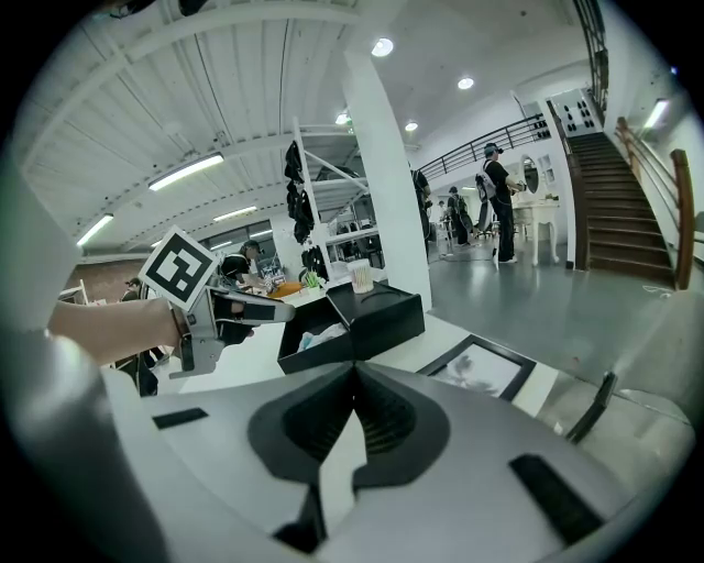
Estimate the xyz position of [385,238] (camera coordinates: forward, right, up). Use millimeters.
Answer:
(1191, 220, 316)

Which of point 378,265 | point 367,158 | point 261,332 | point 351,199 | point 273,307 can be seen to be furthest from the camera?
point 378,265

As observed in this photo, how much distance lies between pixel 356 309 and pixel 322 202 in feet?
5.272

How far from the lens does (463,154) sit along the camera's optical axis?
406.5 centimetres

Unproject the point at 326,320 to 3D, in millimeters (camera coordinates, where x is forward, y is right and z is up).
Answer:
(448, -82, -110)

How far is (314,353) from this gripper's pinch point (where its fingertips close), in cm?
15.4

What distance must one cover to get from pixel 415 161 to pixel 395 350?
7.293 m

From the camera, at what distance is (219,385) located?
247 millimetres

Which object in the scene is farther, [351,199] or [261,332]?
[351,199]

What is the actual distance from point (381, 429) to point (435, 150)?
7152 mm

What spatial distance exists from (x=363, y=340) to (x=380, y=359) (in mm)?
46

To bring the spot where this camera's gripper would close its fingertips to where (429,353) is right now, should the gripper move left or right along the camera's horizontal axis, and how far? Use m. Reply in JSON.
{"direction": "right", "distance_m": 0.127}

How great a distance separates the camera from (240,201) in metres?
3.569

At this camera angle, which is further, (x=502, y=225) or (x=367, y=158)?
(x=502, y=225)

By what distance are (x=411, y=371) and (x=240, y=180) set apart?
4.387 metres

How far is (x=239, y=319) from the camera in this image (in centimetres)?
17.3

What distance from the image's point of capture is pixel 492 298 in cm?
137.1

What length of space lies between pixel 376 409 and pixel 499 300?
182.6 centimetres

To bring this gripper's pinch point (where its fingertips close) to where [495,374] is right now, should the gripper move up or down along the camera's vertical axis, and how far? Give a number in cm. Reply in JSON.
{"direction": "down", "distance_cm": 6.4}

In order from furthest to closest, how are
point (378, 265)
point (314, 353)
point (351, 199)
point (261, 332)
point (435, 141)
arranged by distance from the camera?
1. point (435, 141)
2. point (378, 265)
3. point (351, 199)
4. point (261, 332)
5. point (314, 353)

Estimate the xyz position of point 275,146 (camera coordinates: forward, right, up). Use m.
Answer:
(1.995, -1.231, 2.065)

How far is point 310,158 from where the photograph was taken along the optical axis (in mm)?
1112

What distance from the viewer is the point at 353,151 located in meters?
1.421

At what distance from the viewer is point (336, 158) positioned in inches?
59.46

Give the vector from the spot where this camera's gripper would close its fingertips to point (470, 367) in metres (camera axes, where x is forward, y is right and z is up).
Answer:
(0.074, 0.160, -0.063)

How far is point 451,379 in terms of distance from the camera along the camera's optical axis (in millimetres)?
175

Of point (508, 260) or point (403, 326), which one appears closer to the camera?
point (403, 326)
